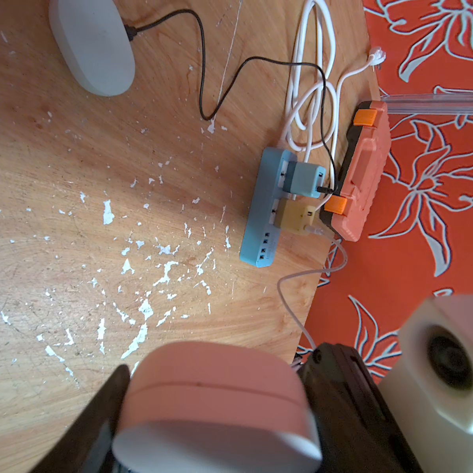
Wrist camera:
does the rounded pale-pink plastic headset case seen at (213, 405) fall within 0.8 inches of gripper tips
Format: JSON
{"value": false}

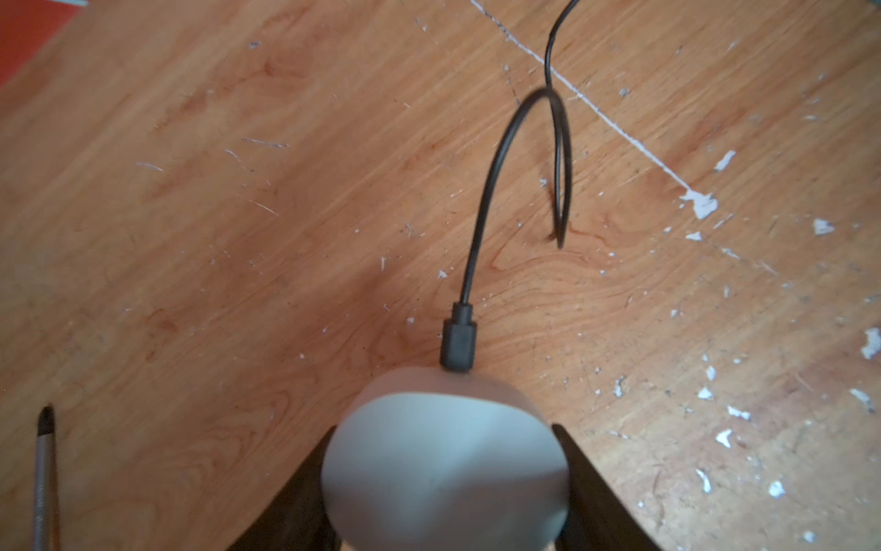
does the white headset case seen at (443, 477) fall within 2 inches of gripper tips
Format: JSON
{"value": true}

